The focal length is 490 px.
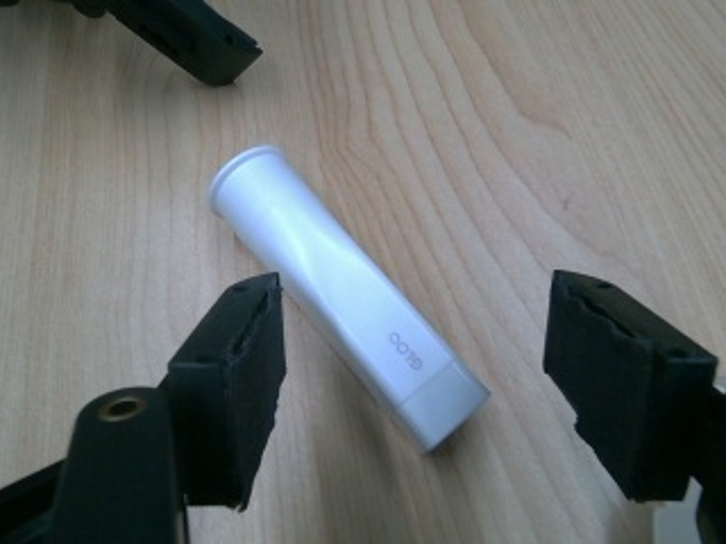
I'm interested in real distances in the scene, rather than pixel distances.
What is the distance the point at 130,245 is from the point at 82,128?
5.2 centimetres

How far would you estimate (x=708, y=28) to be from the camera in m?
0.188

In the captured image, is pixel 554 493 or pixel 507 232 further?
pixel 507 232

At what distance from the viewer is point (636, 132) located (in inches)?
6.57

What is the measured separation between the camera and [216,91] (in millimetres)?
176

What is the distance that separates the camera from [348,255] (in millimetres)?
125

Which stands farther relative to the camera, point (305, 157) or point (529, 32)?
point (529, 32)

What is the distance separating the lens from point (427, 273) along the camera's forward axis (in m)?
0.146

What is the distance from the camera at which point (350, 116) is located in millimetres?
171

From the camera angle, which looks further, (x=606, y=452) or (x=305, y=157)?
(x=305, y=157)

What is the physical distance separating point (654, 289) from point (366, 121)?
0.106m

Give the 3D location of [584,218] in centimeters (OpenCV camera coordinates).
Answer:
(6.9, -1.7, 15.3)

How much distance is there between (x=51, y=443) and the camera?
12.7cm

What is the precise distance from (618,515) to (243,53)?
169 mm

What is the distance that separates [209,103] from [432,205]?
3.42 inches

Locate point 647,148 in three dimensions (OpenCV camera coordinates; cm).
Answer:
(9.6, -4.2, 16.4)

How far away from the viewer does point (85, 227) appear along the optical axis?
0.153m

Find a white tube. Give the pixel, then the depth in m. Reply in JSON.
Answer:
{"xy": [341, 293], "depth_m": 0.121}
